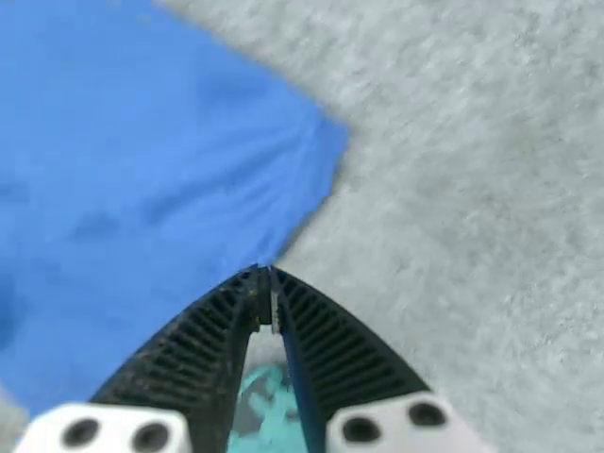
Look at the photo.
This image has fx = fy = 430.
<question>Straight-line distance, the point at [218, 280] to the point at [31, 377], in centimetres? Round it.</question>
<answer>12</answer>
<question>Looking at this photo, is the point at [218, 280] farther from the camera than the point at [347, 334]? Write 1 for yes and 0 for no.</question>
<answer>1</answer>
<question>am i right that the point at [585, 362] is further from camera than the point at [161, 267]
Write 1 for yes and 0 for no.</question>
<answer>1</answer>
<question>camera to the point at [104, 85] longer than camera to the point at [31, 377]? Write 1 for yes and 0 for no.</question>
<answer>0</answer>
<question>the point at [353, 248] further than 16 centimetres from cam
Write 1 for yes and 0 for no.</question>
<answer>1</answer>
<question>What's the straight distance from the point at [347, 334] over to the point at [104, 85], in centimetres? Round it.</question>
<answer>17</answer>
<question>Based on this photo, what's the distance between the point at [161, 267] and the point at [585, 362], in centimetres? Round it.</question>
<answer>30</answer>
